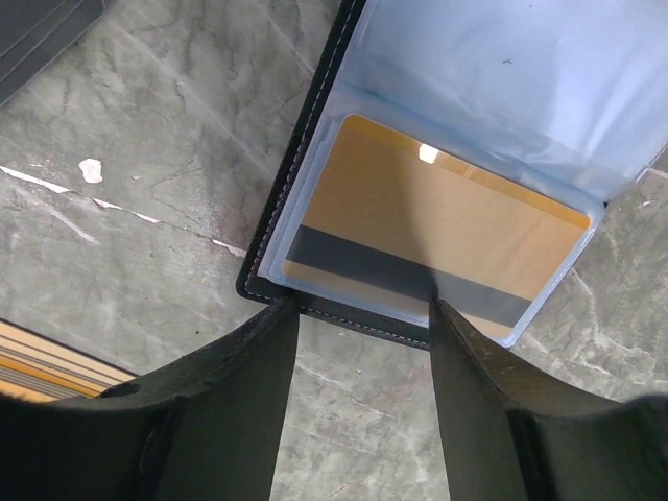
In the wrist camera image, which vertical direction is the card holder at pixel [546, 93] from the orange-gold credit card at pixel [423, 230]? Reply with down or up.
Answer: up
Quick check: is the orange-gold credit card less than 4 in wide?
Answer: yes
If the card holder at pixel [546, 93] stays put, which way does the orange-gold credit card go to reach it, right or left?
Answer: right
